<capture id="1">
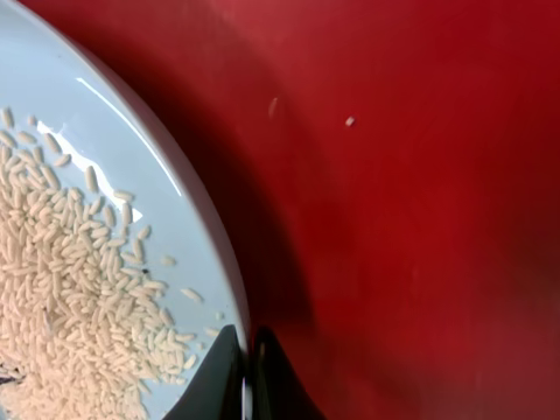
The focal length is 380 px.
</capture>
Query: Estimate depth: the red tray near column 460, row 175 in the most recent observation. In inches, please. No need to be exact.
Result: Depth: 3 inches.
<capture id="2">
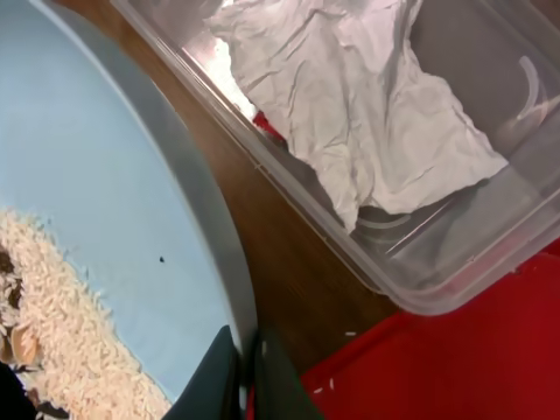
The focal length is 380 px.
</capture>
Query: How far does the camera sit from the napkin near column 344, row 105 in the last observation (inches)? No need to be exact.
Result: The camera is 9 inches from the napkin near column 344, row 105 in the last observation.
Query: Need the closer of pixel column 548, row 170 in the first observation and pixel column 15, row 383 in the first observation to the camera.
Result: Pixel column 548, row 170 in the first observation.
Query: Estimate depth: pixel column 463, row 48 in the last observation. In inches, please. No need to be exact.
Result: Looks like 10 inches.
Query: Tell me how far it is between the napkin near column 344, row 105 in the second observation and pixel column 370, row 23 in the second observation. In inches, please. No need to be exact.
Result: Around 2 inches.
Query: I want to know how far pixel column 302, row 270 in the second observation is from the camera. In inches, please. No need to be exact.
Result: About 10 inches from the camera.
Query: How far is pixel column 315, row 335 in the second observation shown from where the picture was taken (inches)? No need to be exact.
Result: The depth is 10 inches.
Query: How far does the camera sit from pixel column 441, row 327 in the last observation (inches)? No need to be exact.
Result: The depth is 10 inches.
